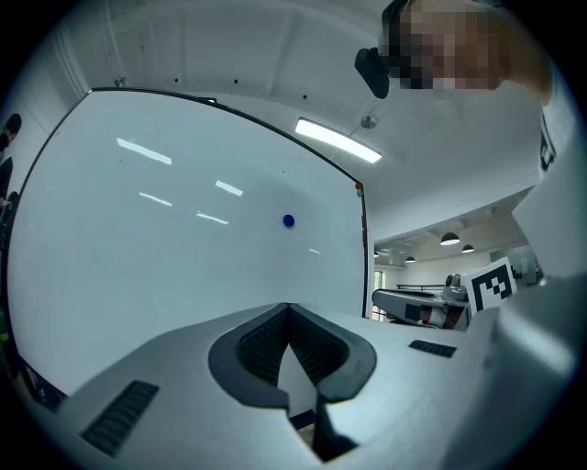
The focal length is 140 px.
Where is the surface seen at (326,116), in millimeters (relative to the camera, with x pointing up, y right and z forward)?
(1811, 512, 1689)

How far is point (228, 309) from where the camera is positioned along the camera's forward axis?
0.23 metres

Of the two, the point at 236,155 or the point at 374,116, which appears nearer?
the point at 236,155

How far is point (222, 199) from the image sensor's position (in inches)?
10.29

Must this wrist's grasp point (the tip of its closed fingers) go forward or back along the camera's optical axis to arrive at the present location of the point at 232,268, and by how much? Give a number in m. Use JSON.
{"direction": "forward", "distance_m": 0.139}

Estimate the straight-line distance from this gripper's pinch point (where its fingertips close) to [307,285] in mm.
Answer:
235

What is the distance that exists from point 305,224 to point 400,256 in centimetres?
624.3

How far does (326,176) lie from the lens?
0.45 metres

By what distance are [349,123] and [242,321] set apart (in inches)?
102.77

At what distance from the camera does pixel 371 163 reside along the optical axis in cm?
243.9

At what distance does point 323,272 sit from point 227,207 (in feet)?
0.94

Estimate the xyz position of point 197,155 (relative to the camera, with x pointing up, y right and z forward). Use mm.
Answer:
(175, -207, 244)

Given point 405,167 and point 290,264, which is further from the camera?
point 405,167

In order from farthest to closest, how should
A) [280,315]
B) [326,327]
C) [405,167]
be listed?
1. [405,167]
2. [280,315]
3. [326,327]

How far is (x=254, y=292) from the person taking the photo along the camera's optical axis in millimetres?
262

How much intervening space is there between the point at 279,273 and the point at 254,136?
368mm

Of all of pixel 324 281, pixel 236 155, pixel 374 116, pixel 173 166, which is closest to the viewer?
pixel 173 166

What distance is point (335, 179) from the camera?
1.562 ft

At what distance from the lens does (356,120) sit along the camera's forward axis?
1655 mm

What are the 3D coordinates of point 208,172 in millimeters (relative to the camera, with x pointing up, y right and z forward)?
(134, -178, 253)

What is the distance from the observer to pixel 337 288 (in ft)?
1.25

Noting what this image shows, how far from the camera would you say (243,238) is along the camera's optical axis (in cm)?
27.2

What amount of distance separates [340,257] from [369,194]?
130.15 inches

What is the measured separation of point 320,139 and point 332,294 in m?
1.72

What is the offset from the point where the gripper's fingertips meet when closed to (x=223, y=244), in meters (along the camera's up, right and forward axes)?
(0.035, -0.140, 0.139)

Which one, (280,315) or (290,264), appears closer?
(280,315)

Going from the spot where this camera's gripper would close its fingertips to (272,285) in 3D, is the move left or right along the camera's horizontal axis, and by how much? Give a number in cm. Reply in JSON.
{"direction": "left", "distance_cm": 5.0}
